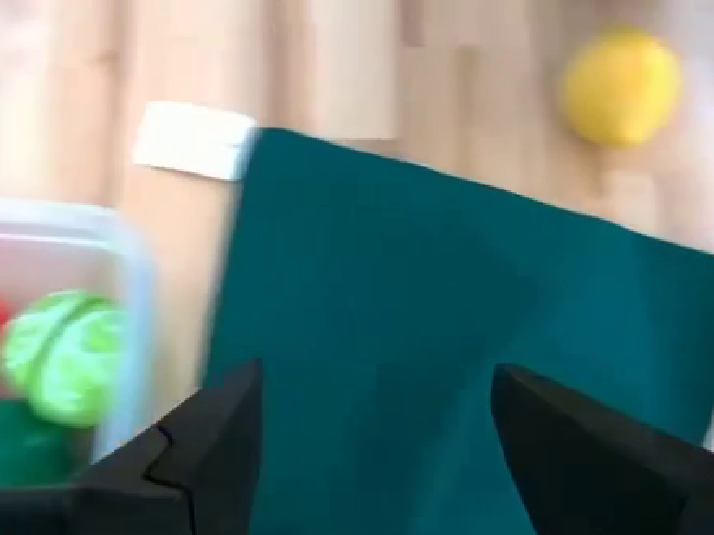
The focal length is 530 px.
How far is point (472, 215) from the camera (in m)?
0.239
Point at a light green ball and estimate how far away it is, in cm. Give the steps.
Position in the image: (59, 348)
Edges: (45, 419), (72, 292)
Size in the image = √((72 − 45)² + (419 − 292)²) = 130 px
Actual size ≈ 4.7 cm
Depth = focal length × actual size / size in the image = 530 × 4.7 / 130 = 19.2 cm
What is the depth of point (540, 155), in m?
0.251
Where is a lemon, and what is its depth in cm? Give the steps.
Position in the image: (618, 96)
Edges: (582, 50), (659, 127)
Size in the image = √((659 − 582)² + (127 − 50)²) = 109 px
Actual size ≈ 4.8 cm
Depth = focal length × actual size / size in the image = 530 × 4.8 / 109 = 23.3 cm
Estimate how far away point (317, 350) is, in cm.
22.9
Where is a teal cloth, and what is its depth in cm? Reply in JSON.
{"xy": [410, 275], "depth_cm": 23.4}
